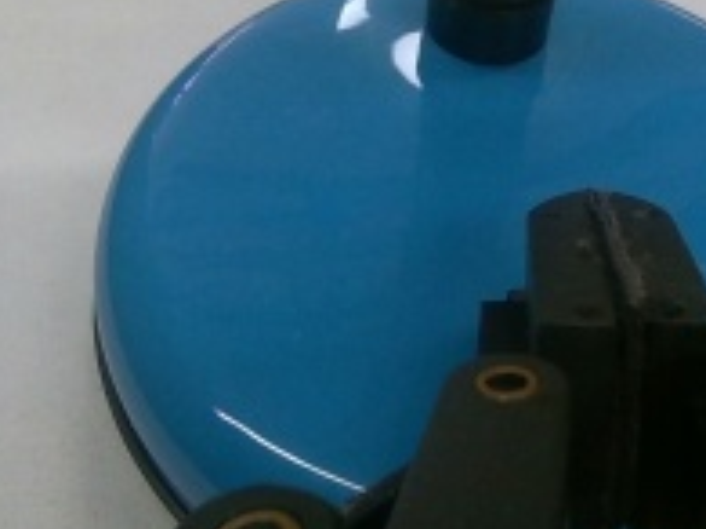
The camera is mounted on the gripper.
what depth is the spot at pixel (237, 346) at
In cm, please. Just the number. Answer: 11.5
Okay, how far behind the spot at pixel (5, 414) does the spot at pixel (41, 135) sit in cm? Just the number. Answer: 3.7
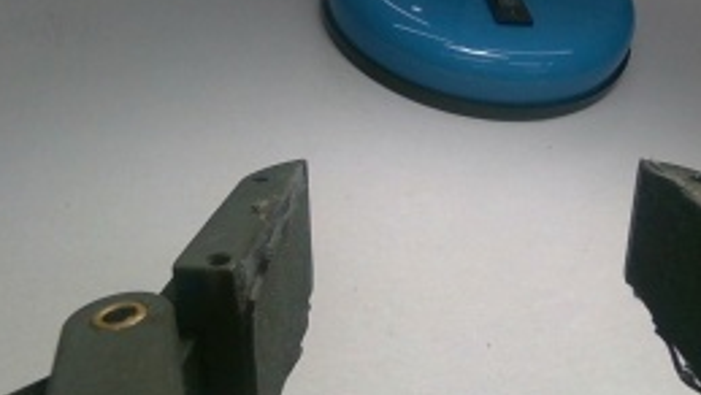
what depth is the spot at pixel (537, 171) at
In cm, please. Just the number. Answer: 21.0
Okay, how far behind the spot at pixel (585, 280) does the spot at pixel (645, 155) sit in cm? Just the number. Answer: 3.9
